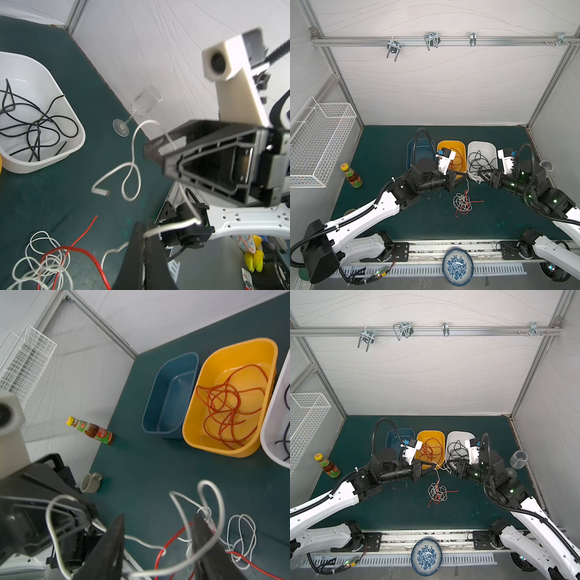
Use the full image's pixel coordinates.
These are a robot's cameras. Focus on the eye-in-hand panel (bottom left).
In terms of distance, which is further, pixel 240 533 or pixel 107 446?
pixel 107 446

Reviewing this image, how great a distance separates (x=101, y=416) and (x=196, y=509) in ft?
1.993

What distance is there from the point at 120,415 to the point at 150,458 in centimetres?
32.4

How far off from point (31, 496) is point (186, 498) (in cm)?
32.3

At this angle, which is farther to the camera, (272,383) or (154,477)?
(154,477)

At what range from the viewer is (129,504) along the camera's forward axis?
50.9cm

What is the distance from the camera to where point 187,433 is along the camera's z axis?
0.381 meters

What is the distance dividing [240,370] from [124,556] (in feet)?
1.801

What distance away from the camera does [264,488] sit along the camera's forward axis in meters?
0.286

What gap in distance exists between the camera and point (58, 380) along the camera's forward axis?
0.687 metres

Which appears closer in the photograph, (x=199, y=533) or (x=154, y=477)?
(x=199, y=533)

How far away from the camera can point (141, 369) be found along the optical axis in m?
0.799

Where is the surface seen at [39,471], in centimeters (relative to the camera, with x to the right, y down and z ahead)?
(-9.8, 3.2, 15.9)

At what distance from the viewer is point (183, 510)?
381 mm

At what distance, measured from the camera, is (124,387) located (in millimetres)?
854

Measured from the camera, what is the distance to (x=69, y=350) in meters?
0.703

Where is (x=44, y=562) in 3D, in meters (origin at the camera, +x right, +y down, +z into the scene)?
(-0.231, 0.276, 0.395)

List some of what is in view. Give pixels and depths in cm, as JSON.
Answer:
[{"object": "glossy yellow bin", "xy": [190, 430], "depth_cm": 39.2}, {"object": "white bin", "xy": [269, 440], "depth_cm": 26.3}]
